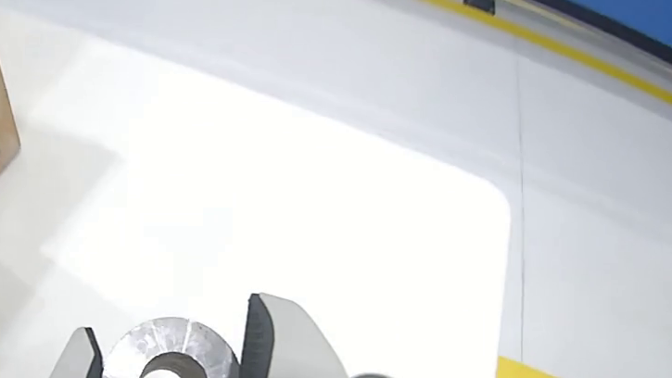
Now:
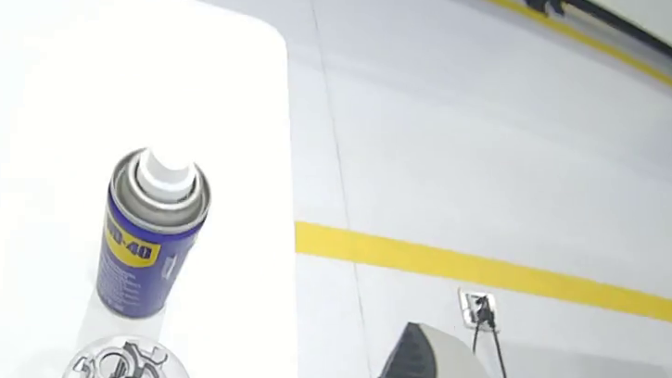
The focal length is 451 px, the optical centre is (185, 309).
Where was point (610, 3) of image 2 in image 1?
out of view
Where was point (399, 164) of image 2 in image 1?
[592, 298]
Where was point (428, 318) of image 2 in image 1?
out of view
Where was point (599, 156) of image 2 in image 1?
out of view
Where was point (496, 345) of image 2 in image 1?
out of view
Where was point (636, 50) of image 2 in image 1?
out of view
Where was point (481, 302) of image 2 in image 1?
out of view
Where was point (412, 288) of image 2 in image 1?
out of view
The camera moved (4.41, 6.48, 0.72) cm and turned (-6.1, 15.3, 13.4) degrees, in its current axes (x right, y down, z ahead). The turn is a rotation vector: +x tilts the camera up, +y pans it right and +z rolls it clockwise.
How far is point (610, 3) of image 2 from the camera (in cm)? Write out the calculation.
Match in image 1: out of view, so can't triangulate
Depth by eye ≈ 206.4 cm
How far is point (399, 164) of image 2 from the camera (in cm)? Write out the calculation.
Match in image 1: (592, 298)
Lens distortion: too large to triangulate
Depth by eye ≈ 131.1 cm
